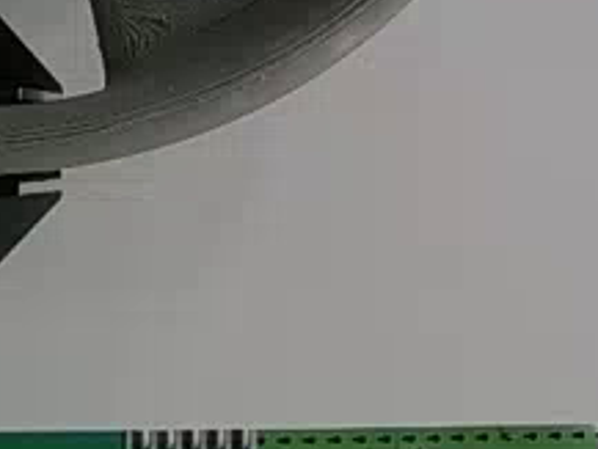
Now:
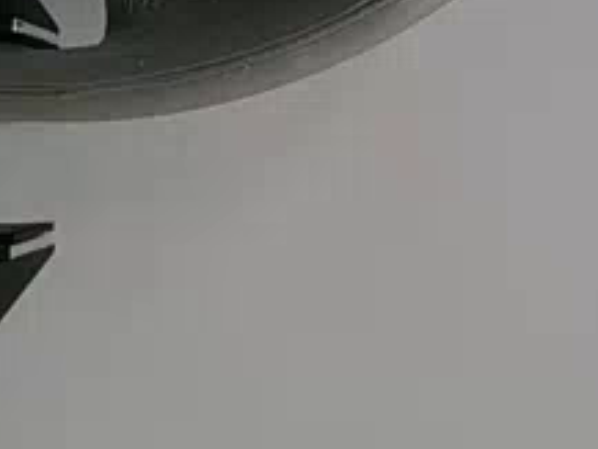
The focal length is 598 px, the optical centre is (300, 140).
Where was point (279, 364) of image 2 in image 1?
[267, 348]
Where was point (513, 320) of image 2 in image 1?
[427, 292]
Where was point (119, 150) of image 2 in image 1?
[137, 209]
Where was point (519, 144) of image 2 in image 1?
[409, 168]
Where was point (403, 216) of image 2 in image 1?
[338, 228]
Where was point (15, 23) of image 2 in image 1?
moved
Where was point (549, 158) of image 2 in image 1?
[431, 175]
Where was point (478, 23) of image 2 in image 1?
[368, 91]
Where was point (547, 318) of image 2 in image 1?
[450, 287]
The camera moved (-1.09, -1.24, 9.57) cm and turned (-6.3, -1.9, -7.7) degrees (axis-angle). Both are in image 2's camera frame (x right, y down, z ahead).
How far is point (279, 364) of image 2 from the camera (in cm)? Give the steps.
Same point in image 1: (267, 348)
Lens distortion: small
Without the rotation = (267, 348) rotated by (6.3, 1.9, 7.7) degrees = (265, 272)
Shift in y = 272 - 364 = -92 px
Pixels from centre = 272 - 140 = 132 px
Depth = (focal length × move down - pixels from centre × move ahead) / shift = (598 × (-1.24) - 132 × 9.57) / (-92) = (-741.52 - 1263.24) / (-92) = -2004.76 / (-92) = 21.8 cm
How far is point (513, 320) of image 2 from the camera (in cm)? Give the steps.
Same point in image 1: (427, 292)
Lens distortion: small
Without the rotation = (427, 292) rotated by (6.3, 1.9, 7.7) degrees = (428, 241)
Shift in x = 428 - 513 = -85 px
Pixels from centre = 428 - 300 = 128 px
Depth = (focal length × move right - pixels from centre × move ahead) / shift = (598 × (-1.09) - 128 × 9.57) / (-85) = (-651.82 - 1224.96) / (-85) = -1876.78 / (-85) = 22.1 cm
